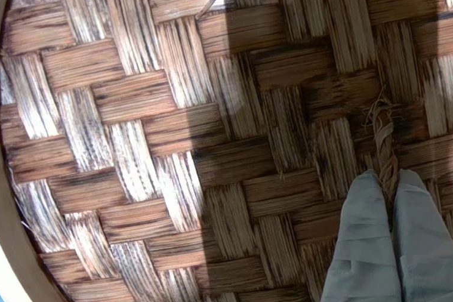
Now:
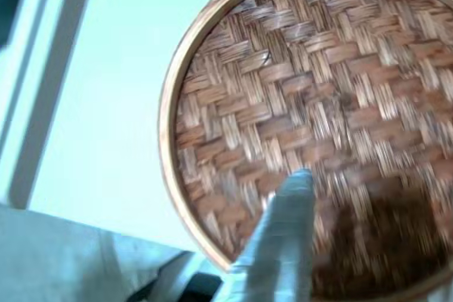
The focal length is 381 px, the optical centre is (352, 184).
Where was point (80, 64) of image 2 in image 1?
out of view
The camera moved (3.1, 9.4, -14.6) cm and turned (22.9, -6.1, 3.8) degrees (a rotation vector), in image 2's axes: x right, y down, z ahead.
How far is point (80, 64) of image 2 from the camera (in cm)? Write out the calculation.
Match in image 1: out of view, so can't triangulate
Estimated depth ≈ 35.6 cm
